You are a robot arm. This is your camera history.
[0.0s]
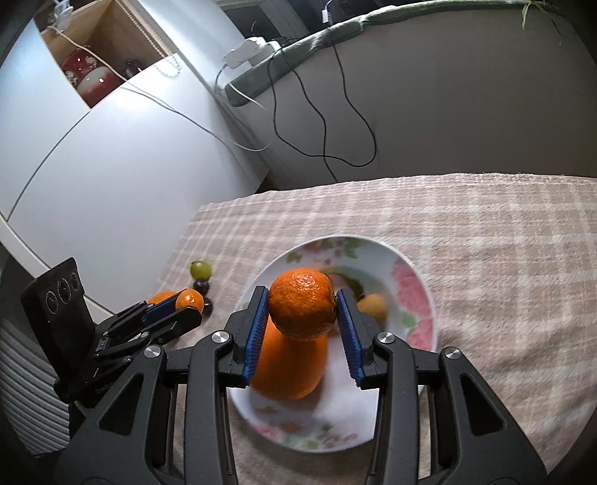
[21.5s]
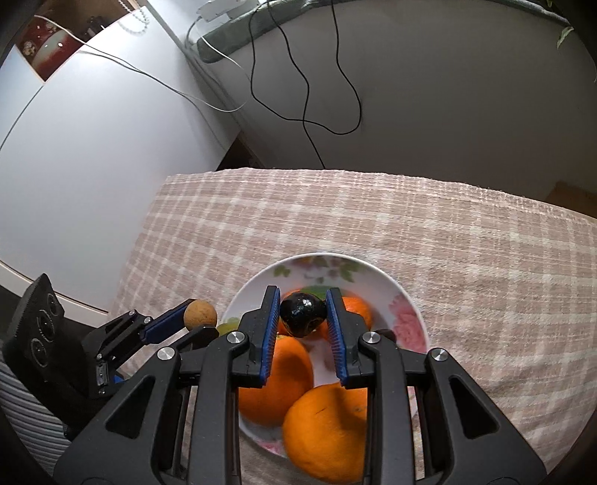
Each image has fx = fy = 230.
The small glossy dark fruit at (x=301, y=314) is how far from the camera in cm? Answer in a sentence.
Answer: Measured from the camera, the small glossy dark fruit at (x=301, y=314) is 11.9 centimetres away.
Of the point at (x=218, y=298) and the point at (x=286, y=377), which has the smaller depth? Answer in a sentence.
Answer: Of the point at (x=218, y=298) and the point at (x=286, y=377), the shallower in depth is the point at (x=286, y=377).
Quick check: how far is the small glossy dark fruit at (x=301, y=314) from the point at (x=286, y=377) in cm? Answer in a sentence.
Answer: The segment joining the small glossy dark fruit at (x=301, y=314) and the point at (x=286, y=377) has a length of 5.0 centimetres.
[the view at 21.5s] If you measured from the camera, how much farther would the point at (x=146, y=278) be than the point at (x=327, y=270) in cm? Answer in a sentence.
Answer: How much farther the point at (x=146, y=278) is than the point at (x=327, y=270) from the camera: 13.4 centimetres.
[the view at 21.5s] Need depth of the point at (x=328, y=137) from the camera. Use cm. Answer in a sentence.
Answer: Measured from the camera, the point at (x=328, y=137) is 56.5 centimetres away.
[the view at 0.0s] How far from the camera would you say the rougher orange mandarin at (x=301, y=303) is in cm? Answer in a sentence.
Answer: The distance between the lens and the rougher orange mandarin at (x=301, y=303) is 10.8 centimetres.
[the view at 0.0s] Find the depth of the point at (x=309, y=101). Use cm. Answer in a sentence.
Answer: Along the camera's viewing axis, the point at (x=309, y=101) is 47.3 centimetres out.
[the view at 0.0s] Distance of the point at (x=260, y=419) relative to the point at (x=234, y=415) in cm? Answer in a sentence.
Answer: distance from the point at (x=234, y=415) to the point at (x=260, y=419) is roughly 5.9 centimetres
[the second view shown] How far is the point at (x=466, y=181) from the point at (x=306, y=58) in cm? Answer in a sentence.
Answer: A string stretched from the point at (x=466, y=181) to the point at (x=306, y=58) would measure 50.1 centimetres.
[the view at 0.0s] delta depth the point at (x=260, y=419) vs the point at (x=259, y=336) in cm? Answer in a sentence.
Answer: From the viewpoint, the point at (x=260, y=419) is farther than the point at (x=259, y=336) by approximately 4.0 centimetres.
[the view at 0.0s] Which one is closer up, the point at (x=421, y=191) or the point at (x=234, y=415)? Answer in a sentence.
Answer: Checking the point at (x=421, y=191) against the point at (x=234, y=415), the one with less depth is the point at (x=234, y=415).
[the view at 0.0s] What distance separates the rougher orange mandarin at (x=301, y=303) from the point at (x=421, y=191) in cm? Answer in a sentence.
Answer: Between the rougher orange mandarin at (x=301, y=303) and the point at (x=421, y=191), the distance is 19.5 centimetres.
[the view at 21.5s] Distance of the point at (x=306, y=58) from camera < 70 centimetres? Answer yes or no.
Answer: yes
